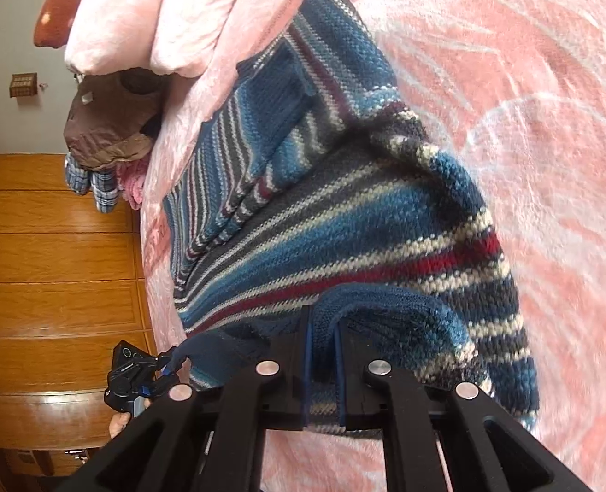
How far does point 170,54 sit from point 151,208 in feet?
1.582

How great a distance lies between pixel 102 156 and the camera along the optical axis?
762 mm

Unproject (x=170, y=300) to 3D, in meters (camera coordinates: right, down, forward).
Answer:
(-0.314, 0.128, 0.613)

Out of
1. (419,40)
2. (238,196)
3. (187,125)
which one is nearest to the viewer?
(419,40)

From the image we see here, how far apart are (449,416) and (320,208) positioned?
16.7 cm

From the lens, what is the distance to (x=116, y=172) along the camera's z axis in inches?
36.19

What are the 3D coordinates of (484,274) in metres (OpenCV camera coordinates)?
(0.084, 0.014, 0.112)

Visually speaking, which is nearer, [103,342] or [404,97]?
[404,97]

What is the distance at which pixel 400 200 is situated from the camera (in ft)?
0.489

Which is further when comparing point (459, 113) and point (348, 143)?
point (348, 143)

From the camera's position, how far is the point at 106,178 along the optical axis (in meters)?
0.884

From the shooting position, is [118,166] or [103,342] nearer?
[118,166]

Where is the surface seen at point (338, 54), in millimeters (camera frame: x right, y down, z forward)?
(24, -136, 168)

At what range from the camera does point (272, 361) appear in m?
0.083

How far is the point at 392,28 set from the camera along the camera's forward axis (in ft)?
0.517

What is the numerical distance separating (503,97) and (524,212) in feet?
0.209

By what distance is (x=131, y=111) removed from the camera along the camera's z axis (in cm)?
69.3

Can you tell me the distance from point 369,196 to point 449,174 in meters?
0.056

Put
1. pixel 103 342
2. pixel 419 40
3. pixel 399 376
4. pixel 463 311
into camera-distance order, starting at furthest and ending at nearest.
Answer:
1. pixel 103 342
2. pixel 419 40
3. pixel 463 311
4. pixel 399 376

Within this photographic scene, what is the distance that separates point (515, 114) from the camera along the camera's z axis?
104 mm

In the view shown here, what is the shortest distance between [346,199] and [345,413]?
0.471 ft

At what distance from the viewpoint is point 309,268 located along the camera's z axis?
219 mm

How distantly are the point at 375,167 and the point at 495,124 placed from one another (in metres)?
0.078
